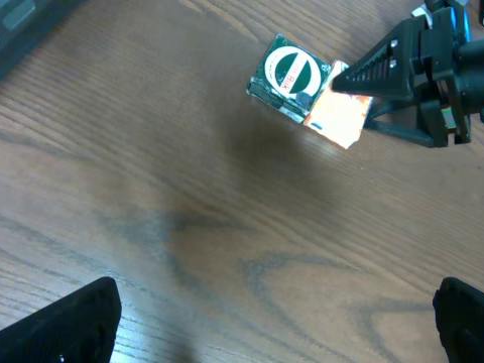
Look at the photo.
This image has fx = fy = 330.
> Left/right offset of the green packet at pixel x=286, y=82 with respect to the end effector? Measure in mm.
Right: 12 mm
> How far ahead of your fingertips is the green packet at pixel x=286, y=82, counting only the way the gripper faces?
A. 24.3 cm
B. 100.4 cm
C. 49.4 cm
A
